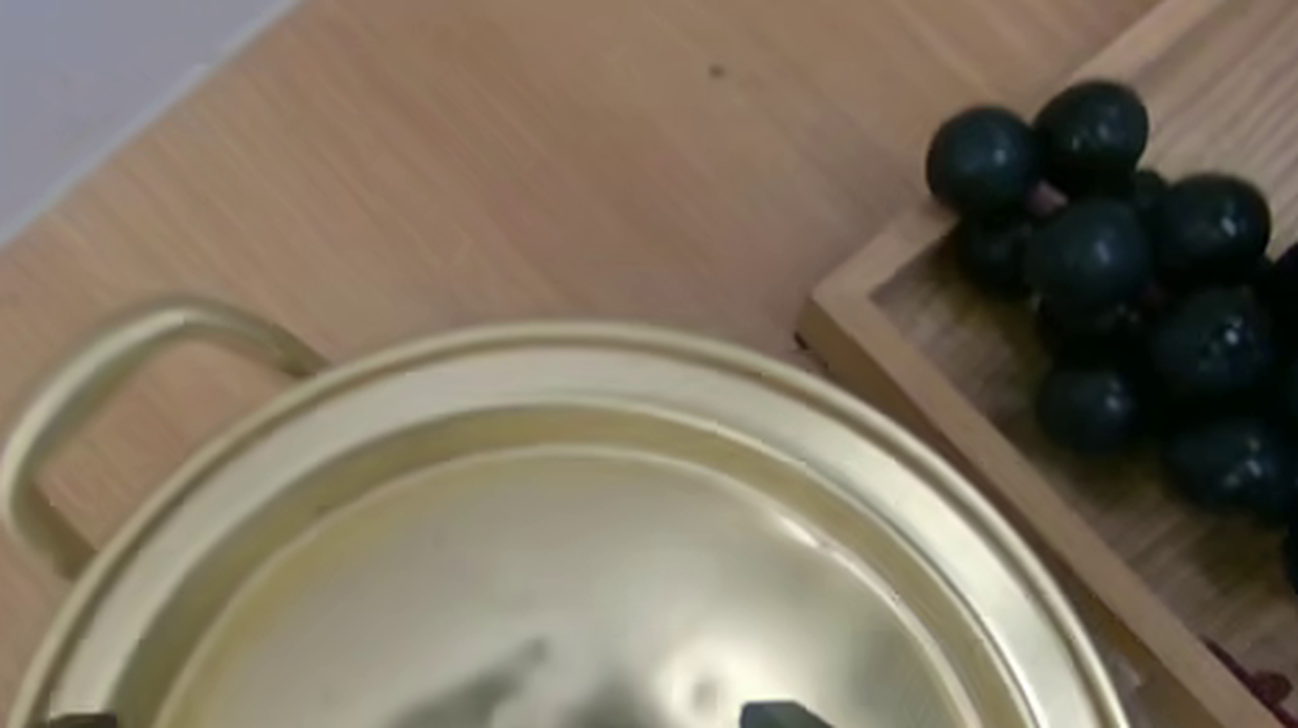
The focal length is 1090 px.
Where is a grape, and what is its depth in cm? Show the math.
Position in the image: (1179, 340)
Edge pixels: (1190, 294), (1230, 395)
Span in pixels = sqrt((1230 - 1190)^2 + (395 - 294)^2) = 109 px
Physical span: about 1.9 cm
Distance = focal length * physical span / span in pixels = 1090 * 1.9 / 109 = 19.0 cm
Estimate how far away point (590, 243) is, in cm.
25.1
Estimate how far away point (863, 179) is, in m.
0.25
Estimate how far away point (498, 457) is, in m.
0.17
